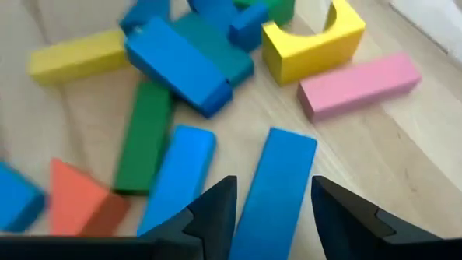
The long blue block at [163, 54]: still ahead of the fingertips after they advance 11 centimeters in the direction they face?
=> no
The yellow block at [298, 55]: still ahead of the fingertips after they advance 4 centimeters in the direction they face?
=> yes
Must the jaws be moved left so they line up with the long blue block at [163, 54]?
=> yes
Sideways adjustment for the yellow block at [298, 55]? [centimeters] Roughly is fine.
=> right: 2
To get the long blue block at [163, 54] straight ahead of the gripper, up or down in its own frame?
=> up
